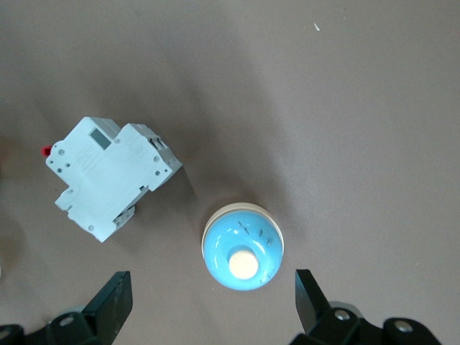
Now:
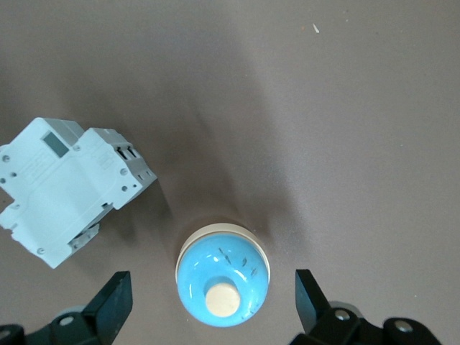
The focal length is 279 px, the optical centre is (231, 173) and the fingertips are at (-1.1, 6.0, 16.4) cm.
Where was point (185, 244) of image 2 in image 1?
[209, 221]
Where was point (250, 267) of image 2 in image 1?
[266, 237]
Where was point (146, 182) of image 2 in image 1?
[175, 167]
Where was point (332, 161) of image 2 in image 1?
[335, 144]
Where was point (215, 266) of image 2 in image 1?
[236, 237]
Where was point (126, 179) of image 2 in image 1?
[159, 165]
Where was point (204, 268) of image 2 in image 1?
[226, 239]
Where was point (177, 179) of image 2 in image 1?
[199, 165]
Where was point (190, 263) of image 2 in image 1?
[213, 236]
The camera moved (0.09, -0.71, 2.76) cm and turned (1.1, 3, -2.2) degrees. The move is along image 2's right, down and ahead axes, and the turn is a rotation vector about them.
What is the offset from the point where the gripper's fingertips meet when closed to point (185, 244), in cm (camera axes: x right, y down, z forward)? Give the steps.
Same point in image 1: (209, 221)
Lens distortion: small
With the camera's turn undone = (209, 221) rotated by (-1.1, -3, 2.2) degrees = (192, 226)
Shift in y = 226 - 244 = -18 px
Pixels from centre = 226 - 173 = 53 px
Depth = (focal length * move down - pixels from centre * move ahead) / shift = (279 * (-0.71) - 53 * 2.76) / (-18) = (-198.09 - 146.28) / (-18) = -344.37 / (-18) = 19.1 cm
Right of the camera = (x - centre x) * depth / focal length = (185 - 231) * 19.1 / 279 = -3.1 cm
Down from the camera = (y - centre y) * depth / focal length = (244 - 173) * 19.1 / 279 = 4.9 cm
From the fingertips = (right, down, depth) - fingertips = (-3.1, 4.9, 19.1) - (-1.1, 6.0, 16.4) = (-2.0, -1.1, 2.7) cm
Is that point where the fingertips would close? no
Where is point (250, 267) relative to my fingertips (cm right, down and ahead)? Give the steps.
Same point in image 1: (266, 237)
Lens distortion: small
With the camera's turn undone = (266, 237) rotated by (-1.1, -3, 2.2) degrees = (249, 243)
Shift in y = 243 - 267 = -24 px
Pixels from centre = 243 - 173 = 70 px
Depth = (focal length * move down - pixels from centre * move ahead) / shift = (279 * (-0.71) - 70 * 2.76) / (-24) = (-198.09 - 193.2) / (-24) = -391.29 / (-24) = 16.3 cm
Right of the camera = (x - centre x) * depth / focal length = (250 - 231) * 16.3 / 279 = 1.1 cm
Down from the camera = (y - centre y) * depth / focal length = (267 - 173) * 16.3 / 279 = 5.5 cm
From the fingertips = (right, down, depth) - fingertips = (1.1, 5.5, 16.3) - (-1.1, 6.0, 16.4) = (2.2, -0.5, -0.1) cm
Is that point where the fingertips would close? maybe
